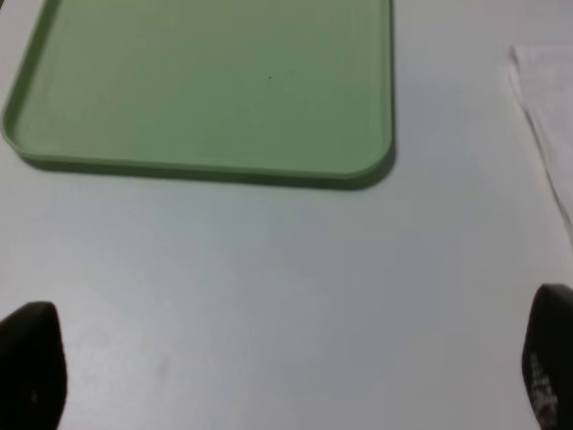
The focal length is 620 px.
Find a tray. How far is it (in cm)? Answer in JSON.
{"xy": [213, 52], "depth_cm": 40.9}
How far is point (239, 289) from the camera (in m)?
0.331
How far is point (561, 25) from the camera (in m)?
0.425
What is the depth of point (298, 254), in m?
0.341
